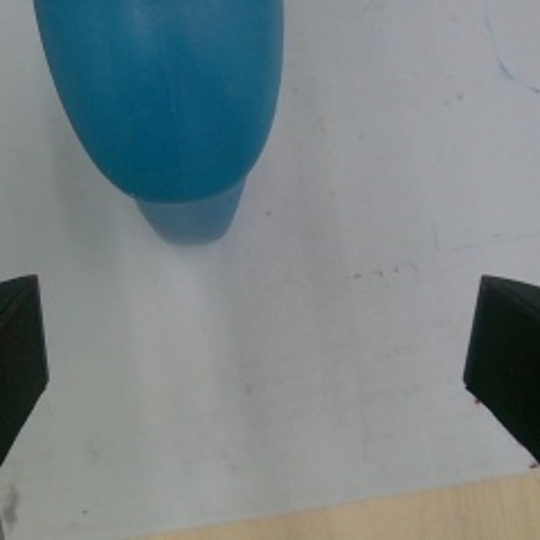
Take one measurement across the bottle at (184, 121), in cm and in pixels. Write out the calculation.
Physical size ~ 4.3 cm
Edge pixels: (70, 121), (271, 121)
Size in the image = 271 - 70 = 201 px
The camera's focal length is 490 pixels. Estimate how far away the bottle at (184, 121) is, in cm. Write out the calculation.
Depth = focal length * physical size / size in the image = 490 * 4.3 / 201 = 10.5 cm
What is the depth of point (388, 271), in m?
0.259
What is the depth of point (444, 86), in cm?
26.2
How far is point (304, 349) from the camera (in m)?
0.258
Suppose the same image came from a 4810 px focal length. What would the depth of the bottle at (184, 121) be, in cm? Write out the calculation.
Depth = focal length * physical size / size in the image = 4810 * 4.3 / 201 = 102.9 cm
